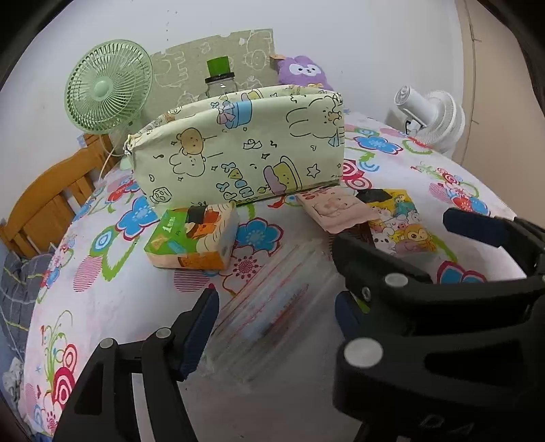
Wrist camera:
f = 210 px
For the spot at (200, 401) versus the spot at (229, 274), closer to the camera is the spot at (200, 401).
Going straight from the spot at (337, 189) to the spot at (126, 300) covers 0.206 meters.
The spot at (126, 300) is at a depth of 0.138 meters.
